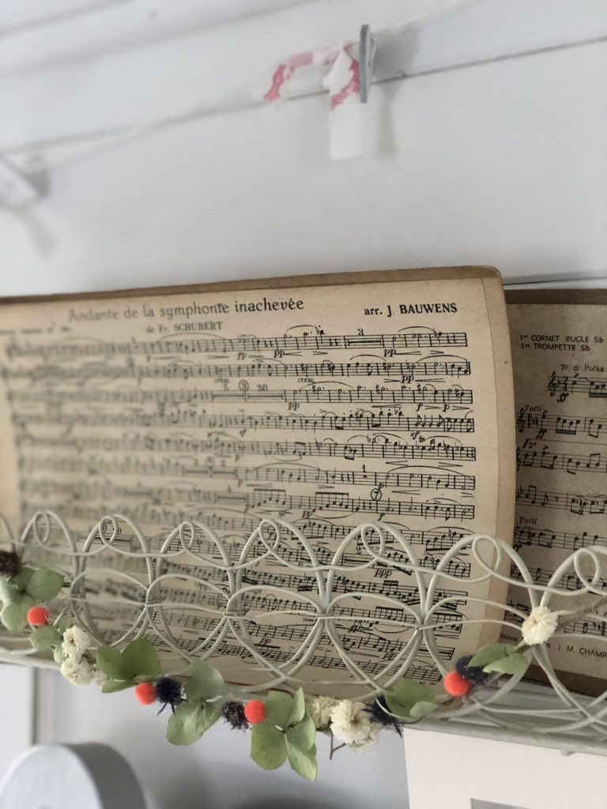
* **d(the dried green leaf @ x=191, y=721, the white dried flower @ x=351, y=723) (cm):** 6
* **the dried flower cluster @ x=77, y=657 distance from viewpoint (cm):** 34
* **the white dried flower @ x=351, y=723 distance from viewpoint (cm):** 31
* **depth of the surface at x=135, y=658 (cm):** 34
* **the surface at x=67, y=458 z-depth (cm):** 45
